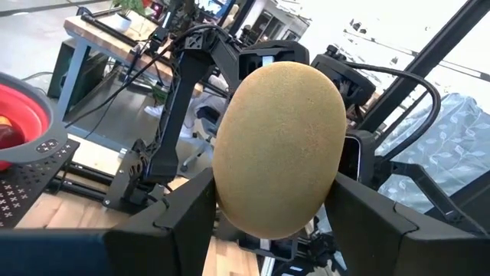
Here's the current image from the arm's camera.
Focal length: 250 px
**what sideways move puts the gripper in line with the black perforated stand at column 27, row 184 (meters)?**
0.329 meters left or so.

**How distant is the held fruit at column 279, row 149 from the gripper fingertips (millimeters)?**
My estimate: 31 millimeters.

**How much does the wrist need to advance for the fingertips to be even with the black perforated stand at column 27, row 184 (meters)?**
0.216 meters more.

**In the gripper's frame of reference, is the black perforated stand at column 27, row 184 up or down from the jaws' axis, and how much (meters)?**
Go 0.127 meters down.

